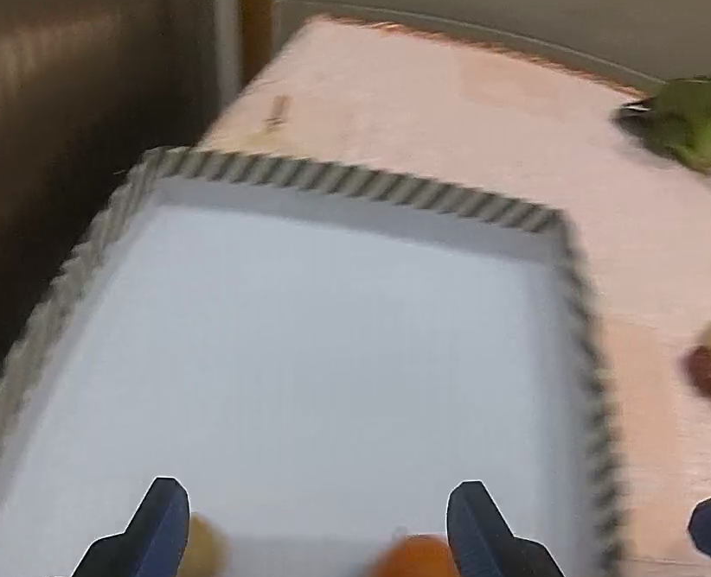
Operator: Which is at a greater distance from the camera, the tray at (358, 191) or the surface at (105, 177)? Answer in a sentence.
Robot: The surface at (105, 177) is deeper.
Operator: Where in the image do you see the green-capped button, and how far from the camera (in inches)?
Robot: The camera can't see the green-capped button from here.
